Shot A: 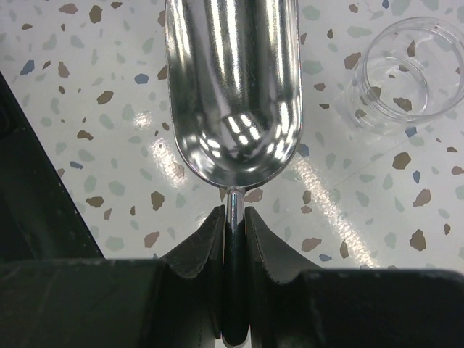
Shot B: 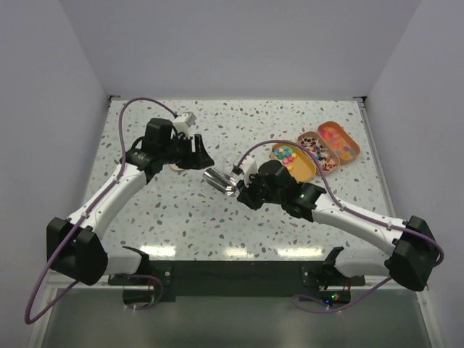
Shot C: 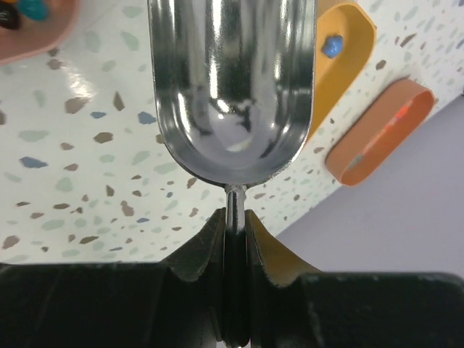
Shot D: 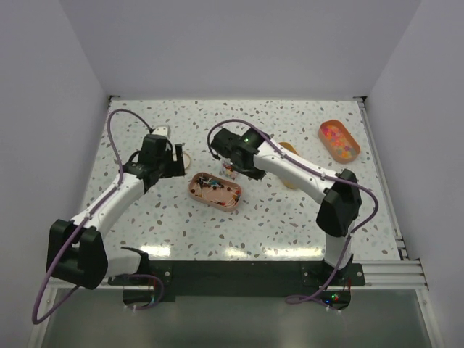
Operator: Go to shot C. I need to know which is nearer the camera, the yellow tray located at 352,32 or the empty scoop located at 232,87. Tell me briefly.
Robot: the empty scoop
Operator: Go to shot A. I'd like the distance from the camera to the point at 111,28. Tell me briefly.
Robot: It's about 0.316 m away.
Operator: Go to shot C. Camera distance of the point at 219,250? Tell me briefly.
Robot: Close to 0.089 m.
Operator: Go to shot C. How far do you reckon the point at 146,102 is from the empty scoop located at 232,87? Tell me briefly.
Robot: About 0.152 m, straight-line.
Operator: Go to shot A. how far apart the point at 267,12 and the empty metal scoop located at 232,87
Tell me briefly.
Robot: Around 0.036 m, point to point.
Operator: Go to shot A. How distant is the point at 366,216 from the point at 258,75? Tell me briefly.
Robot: Just about 0.210 m.
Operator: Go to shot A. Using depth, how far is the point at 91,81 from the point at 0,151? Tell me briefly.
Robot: Roughly 0.130 m.
